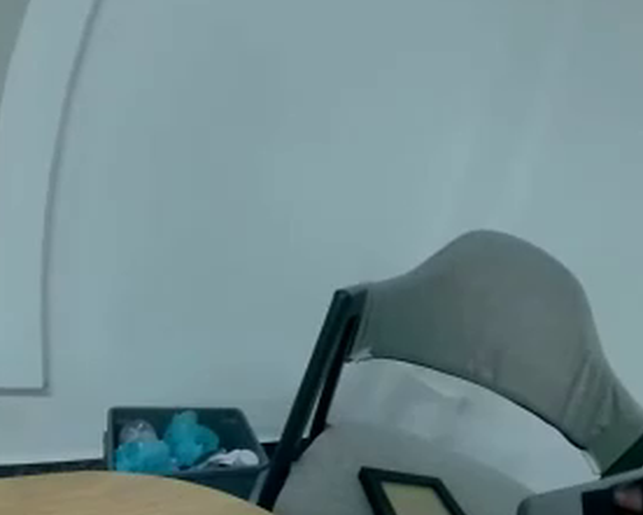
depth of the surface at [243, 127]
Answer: roughly 64.5 centimetres
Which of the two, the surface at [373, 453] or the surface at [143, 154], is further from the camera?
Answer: the surface at [143, 154]
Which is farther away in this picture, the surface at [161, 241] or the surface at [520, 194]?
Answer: the surface at [520, 194]
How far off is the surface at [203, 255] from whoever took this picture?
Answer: roughly 65.4 centimetres
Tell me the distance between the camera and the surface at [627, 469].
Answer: roughly 35.0 centimetres
